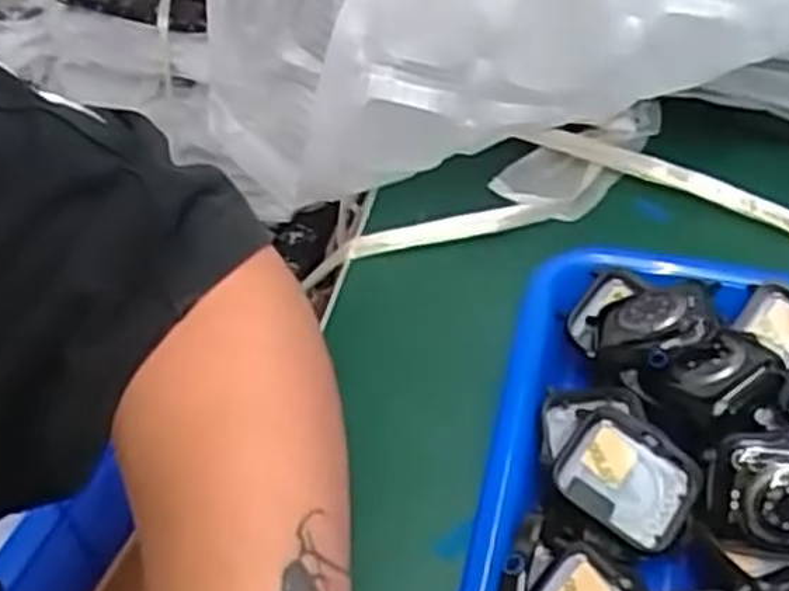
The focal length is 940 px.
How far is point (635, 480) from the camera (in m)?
0.29
